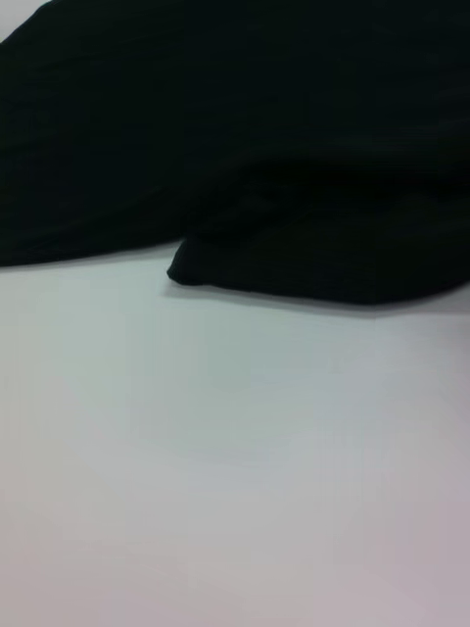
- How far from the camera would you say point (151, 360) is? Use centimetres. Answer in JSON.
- {"estimate_cm": 25.1}
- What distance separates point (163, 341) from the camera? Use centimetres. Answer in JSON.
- {"estimate_cm": 25.6}
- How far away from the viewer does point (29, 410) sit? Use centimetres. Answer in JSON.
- {"estimate_cm": 25.9}
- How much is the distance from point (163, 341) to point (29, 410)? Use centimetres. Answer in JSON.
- {"estimate_cm": 6.5}
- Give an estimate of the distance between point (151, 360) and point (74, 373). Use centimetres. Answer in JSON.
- {"estimate_cm": 3.8}
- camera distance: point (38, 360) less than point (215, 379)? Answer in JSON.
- {"estimate": false}
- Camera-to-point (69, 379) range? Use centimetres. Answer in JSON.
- {"estimate_cm": 26.3}
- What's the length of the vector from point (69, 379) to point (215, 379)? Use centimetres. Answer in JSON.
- {"estimate_cm": 7.4}
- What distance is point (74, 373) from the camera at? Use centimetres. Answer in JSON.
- {"estimate_cm": 26.4}
